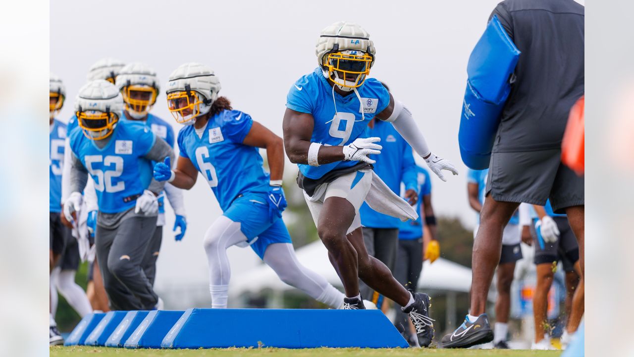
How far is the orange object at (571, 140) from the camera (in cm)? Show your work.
Endpoints: (581, 96), (581, 175)
Real span ~ 30.4 cm
Apparent span = 175 - 96 = 79 px
Focal length ~ 1680 px
Distance = focal length * real span / apparent span = 1680 * 30.4 / 79 = 646.5 cm
